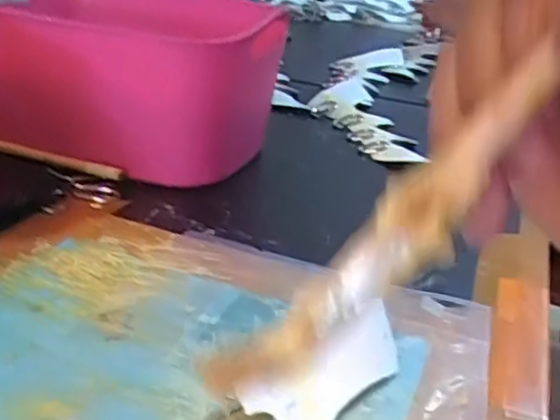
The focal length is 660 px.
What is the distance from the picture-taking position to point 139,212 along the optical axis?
488mm

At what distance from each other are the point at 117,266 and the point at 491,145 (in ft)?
0.99

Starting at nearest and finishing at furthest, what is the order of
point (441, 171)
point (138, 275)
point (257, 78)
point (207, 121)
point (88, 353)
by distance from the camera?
point (441, 171)
point (88, 353)
point (138, 275)
point (207, 121)
point (257, 78)

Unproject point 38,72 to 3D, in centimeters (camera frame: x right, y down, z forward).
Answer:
(-18.6, -10.6, 51.1)

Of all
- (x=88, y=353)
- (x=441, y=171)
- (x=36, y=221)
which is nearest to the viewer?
(x=441, y=171)

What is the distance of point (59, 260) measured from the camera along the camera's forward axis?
0.41m

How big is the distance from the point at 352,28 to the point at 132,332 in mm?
1190

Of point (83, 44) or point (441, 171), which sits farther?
point (83, 44)

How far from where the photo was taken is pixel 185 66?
459 mm

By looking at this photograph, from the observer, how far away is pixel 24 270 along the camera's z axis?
1.318 feet

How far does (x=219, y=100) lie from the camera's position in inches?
19.58

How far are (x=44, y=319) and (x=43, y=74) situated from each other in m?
0.23

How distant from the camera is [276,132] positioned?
2.201 feet

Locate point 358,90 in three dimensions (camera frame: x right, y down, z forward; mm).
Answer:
(100, -154, 853)

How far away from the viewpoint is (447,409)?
327 mm

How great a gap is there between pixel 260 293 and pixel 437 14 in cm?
117.6

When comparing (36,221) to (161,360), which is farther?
(36,221)

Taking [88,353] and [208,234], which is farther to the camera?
[208,234]

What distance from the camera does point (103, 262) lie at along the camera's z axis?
0.42 meters

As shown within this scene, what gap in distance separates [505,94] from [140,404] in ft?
0.73

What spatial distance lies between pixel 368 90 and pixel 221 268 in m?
0.51

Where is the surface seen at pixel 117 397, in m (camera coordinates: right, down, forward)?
(-0.076, 0.087, 0.309)

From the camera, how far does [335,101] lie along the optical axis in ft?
2.53
